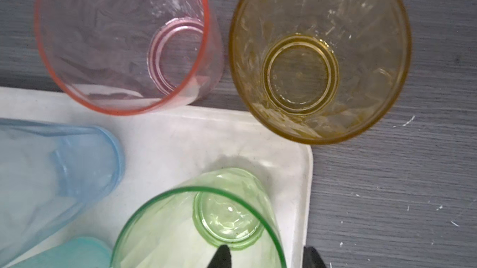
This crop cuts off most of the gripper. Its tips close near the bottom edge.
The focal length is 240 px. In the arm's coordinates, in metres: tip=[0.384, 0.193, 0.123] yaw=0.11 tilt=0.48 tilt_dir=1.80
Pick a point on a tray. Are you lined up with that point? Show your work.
Tray: at (229, 141)
Where the gripper would land: (282, 187)
Gap right in the picture: about -0.044 m
Gap up in the picture: about 0.036 m
Picture right, in the arm's axes = (cos(yaw), sin(yaw)) = (cos(0.11), sin(0.11)) = (0.994, 0.110)
Picture up, in the arm's axes = (-sin(yaw), cos(yaw)) = (-0.110, 0.994)
Move = gap right * picture right + gap up * picture up = -0.044 * (0.994, 0.110) + 0.036 * (-0.110, 0.994) = (-0.048, 0.031) m
Goal = tip + move = (0.384, 0.193) + (-0.048, 0.031) = (0.336, 0.224) m
Distance to move = sqrt((-0.048)^2 + 0.031^2) = 0.057 m
Lined up (within 0.02 m)? 0.057 >= 0.02, so no
